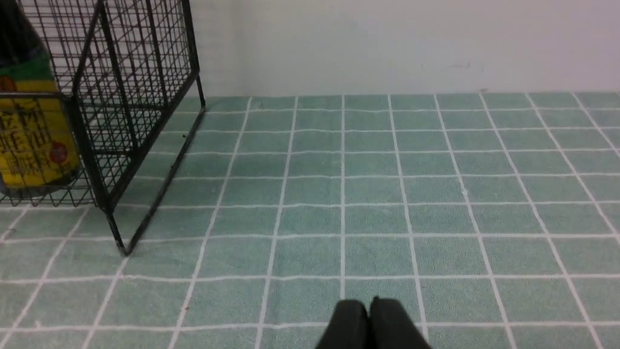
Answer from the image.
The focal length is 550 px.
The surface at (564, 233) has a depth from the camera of 38 cm.
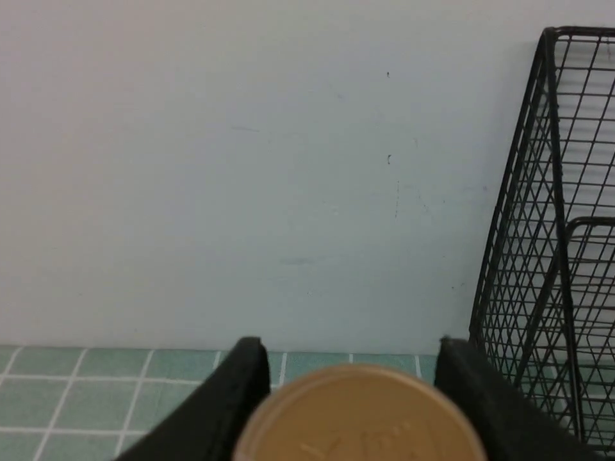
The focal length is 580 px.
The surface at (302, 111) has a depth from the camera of 30 cm.
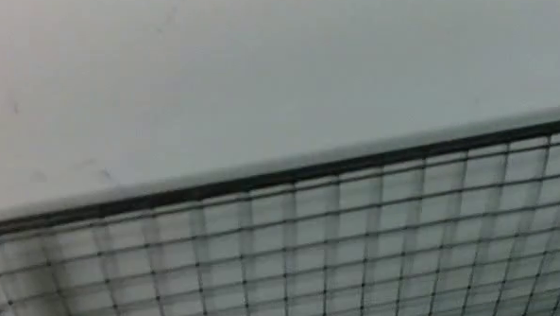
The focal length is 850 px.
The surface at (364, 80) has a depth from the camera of 24 cm.
